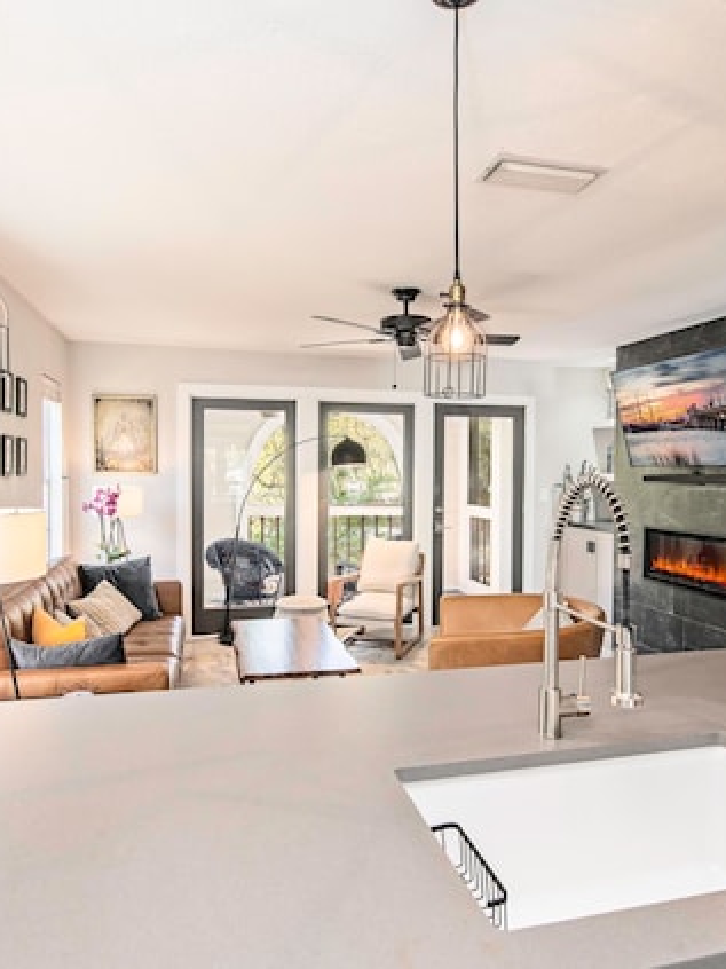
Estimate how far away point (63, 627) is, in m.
3.170
